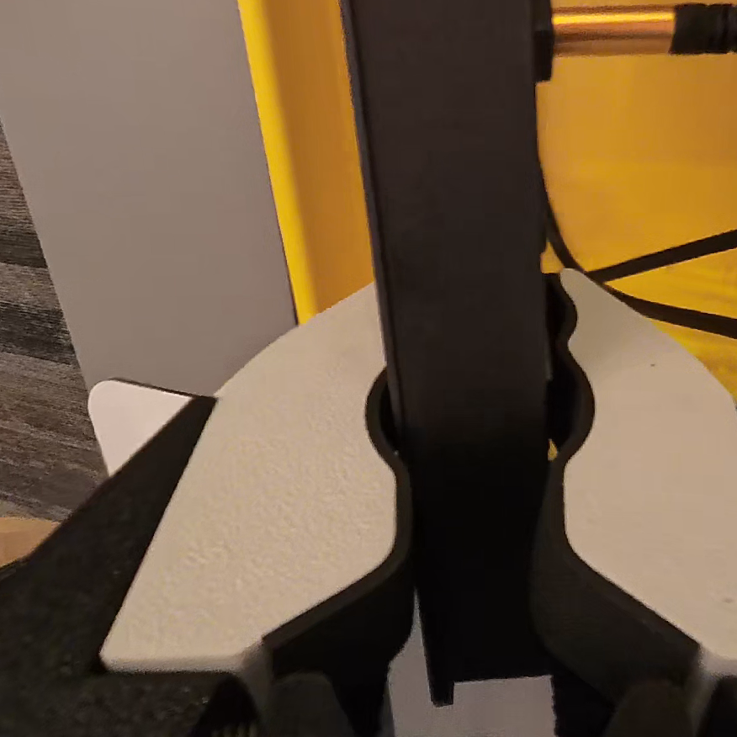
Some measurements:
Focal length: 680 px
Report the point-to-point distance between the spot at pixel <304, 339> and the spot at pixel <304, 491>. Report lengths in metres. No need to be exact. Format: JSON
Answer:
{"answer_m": 0.03}
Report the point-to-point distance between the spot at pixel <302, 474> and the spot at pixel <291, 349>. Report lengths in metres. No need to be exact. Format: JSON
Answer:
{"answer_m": 0.03}
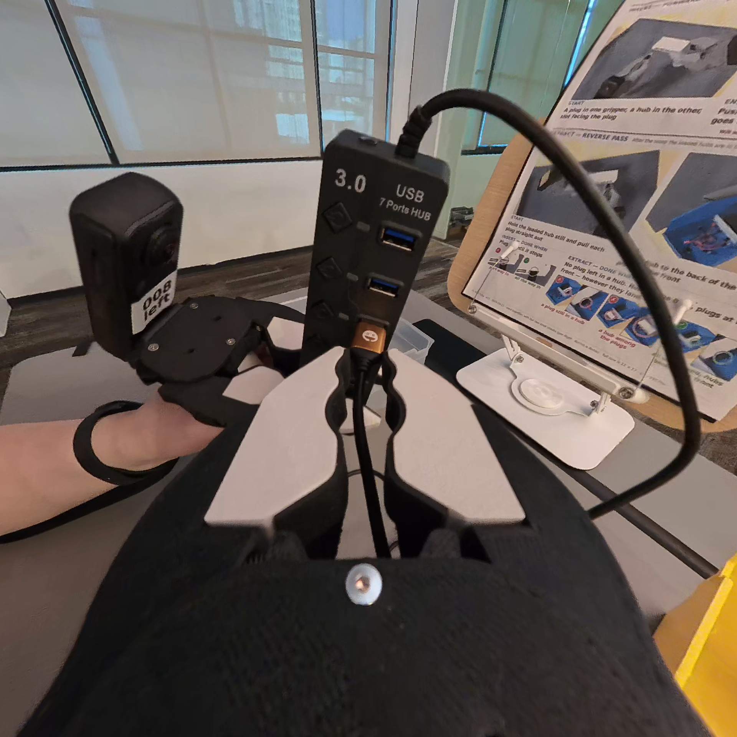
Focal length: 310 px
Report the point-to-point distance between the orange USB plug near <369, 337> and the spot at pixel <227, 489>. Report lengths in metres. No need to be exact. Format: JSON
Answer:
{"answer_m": 0.09}
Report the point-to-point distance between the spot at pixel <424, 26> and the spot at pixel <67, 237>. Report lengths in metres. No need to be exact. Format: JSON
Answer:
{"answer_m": 3.16}
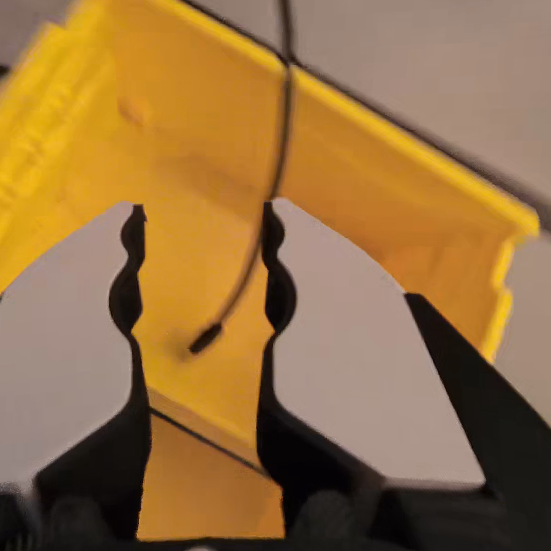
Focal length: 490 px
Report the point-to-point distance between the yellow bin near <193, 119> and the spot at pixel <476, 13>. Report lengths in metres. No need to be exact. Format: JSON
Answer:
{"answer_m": 0.23}
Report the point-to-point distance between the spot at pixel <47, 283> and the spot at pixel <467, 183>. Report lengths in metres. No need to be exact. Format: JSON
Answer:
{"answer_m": 0.18}
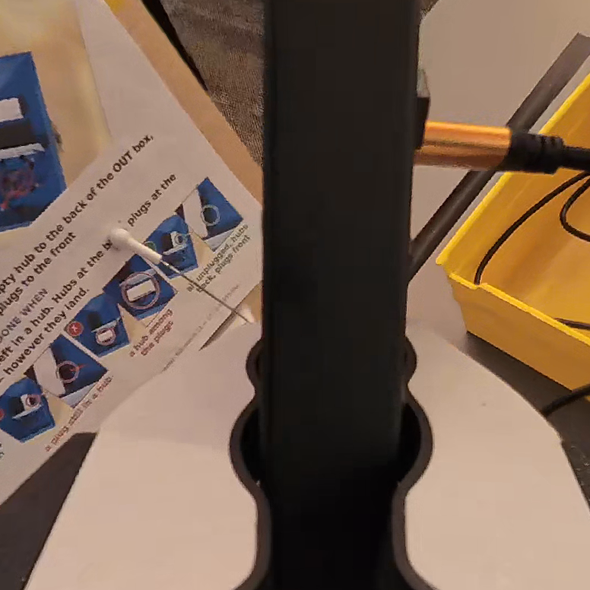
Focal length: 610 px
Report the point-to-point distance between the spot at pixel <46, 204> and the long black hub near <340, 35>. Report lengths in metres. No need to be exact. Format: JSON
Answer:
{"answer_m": 0.25}
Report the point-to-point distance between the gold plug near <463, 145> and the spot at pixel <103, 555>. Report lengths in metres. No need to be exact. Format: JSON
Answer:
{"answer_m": 0.09}
